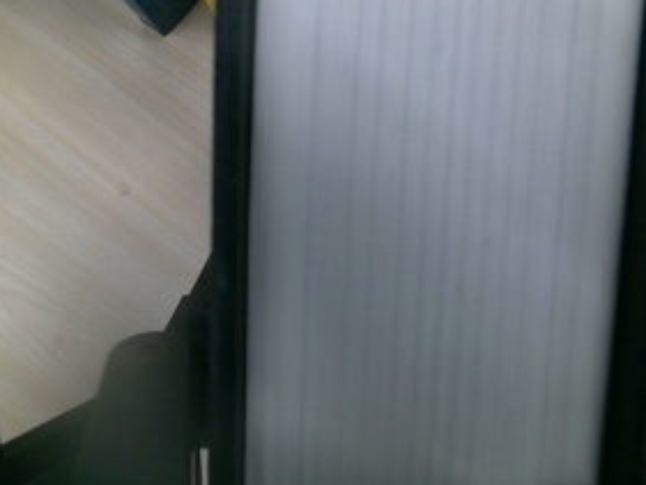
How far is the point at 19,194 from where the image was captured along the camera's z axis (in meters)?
0.24

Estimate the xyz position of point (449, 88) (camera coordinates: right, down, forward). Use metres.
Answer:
(0.014, -0.017, 0.055)

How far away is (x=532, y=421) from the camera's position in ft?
0.20

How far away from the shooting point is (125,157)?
0.799 feet

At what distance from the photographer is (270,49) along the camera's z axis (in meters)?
0.06

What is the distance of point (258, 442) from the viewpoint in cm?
6.2

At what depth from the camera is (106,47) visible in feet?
0.78

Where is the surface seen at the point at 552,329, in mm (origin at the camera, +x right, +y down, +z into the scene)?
(26, 10, 58)

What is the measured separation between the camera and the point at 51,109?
24.0 centimetres

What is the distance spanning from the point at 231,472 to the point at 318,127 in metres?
0.04

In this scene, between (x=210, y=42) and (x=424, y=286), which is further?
(x=210, y=42)

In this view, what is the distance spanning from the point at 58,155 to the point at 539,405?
0.813 feet

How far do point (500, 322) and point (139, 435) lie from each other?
0.152 feet

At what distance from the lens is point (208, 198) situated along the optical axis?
24.7cm

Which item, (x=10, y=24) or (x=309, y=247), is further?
(x=10, y=24)

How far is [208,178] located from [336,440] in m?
0.20

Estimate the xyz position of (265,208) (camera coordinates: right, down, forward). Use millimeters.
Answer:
(-7, -4, 58)

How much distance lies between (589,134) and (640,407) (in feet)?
0.10

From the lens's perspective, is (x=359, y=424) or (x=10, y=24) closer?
(x=359, y=424)

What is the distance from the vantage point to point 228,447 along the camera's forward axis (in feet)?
0.20

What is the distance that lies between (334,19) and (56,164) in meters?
0.23
